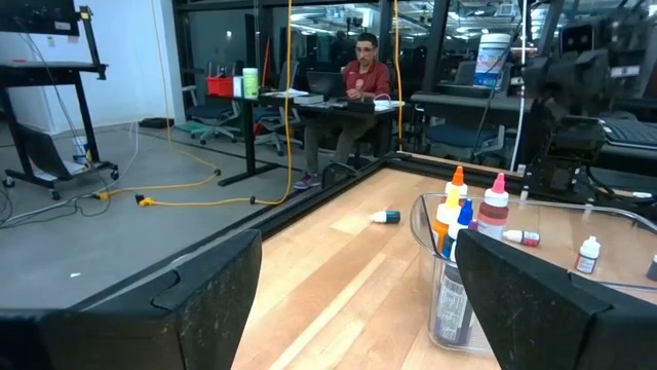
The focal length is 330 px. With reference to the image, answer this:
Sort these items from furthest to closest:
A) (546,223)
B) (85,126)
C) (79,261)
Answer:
(85,126)
(79,261)
(546,223)

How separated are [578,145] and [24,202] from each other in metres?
3.376

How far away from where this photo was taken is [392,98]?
2505 millimetres

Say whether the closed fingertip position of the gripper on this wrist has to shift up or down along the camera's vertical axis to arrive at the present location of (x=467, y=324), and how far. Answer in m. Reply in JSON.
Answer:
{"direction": "down", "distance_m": 0.105}

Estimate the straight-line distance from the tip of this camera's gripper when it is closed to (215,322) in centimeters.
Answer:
5.2

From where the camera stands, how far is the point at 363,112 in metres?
2.132

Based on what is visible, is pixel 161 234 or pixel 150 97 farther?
pixel 150 97

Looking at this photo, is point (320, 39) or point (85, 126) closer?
point (85, 126)

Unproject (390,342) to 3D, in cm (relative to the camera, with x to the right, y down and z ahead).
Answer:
(5.6, 14.7, 31.5)

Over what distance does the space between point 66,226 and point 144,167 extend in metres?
1.291

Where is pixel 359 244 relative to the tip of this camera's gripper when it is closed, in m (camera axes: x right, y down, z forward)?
(0.031, 0.061, 0.372)

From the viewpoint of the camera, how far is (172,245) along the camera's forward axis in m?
2.087

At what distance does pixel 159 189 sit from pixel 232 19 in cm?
246.0

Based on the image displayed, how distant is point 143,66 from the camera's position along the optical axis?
14.548 feet

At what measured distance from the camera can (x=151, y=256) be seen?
1954 millimetres

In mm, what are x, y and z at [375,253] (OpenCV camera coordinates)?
(60, 89, 460)

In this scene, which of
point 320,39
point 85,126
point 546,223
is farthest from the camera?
point 320,39

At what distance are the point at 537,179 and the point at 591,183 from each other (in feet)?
0.376

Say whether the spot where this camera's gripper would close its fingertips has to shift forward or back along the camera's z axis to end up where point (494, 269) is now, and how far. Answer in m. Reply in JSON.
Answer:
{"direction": "back", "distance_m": 0.024}

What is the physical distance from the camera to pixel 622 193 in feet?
2.333

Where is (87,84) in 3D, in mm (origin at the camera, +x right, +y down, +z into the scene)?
(-3009, -1279, 4058)

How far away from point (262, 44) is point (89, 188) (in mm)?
2052

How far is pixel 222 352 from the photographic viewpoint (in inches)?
3.06

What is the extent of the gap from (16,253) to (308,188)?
2.028 meters

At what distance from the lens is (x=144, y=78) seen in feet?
14.750

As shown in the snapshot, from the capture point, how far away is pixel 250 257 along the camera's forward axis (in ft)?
0.307

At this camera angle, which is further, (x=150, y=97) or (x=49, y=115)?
(x=150, y=97)
